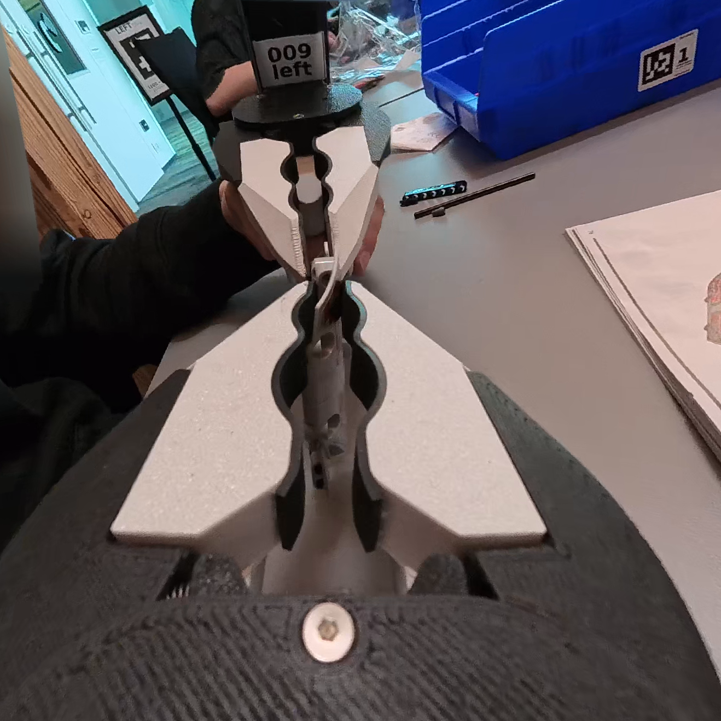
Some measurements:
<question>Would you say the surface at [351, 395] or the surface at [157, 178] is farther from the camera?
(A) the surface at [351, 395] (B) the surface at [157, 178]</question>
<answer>B</answer>
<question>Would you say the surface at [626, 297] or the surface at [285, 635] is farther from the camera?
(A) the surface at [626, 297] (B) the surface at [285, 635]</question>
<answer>A</answer>
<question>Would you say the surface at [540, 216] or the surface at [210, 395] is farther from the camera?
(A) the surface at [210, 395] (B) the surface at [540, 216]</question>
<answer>B</answer>
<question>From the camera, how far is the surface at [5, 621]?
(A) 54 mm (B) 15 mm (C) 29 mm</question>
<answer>A</answer>
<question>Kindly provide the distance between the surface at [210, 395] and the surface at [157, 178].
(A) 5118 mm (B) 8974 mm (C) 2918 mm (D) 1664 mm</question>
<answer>A</answer>
